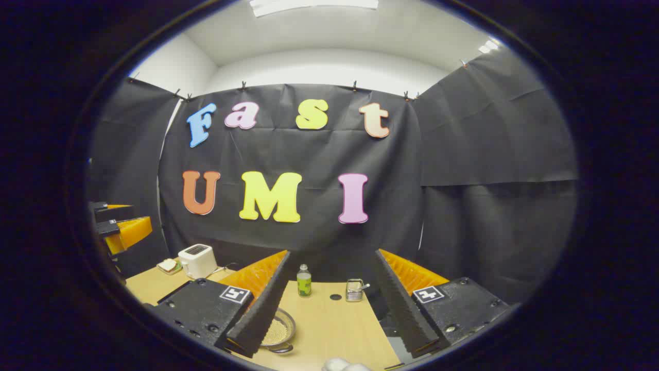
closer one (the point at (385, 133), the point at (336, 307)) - the point at (336, 307)
